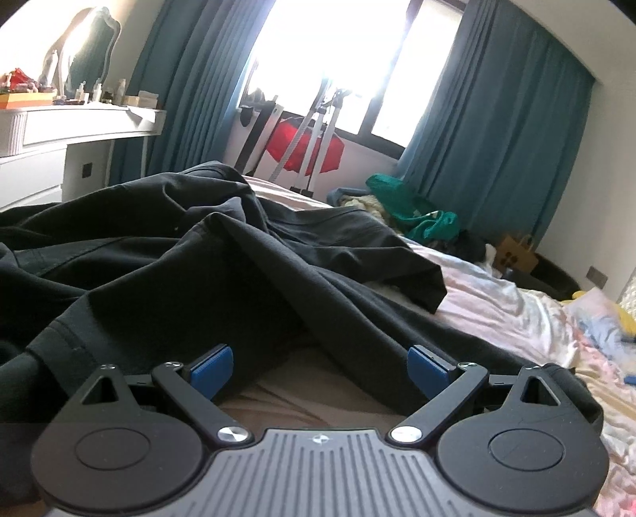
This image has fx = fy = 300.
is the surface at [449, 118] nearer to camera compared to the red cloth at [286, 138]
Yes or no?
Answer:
no
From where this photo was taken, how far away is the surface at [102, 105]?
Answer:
90 centimeters
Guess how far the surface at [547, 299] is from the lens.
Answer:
86 centimeters
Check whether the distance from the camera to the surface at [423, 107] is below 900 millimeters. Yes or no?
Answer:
no
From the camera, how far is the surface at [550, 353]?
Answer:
54 centimeters
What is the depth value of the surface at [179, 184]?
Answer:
32 centimeters
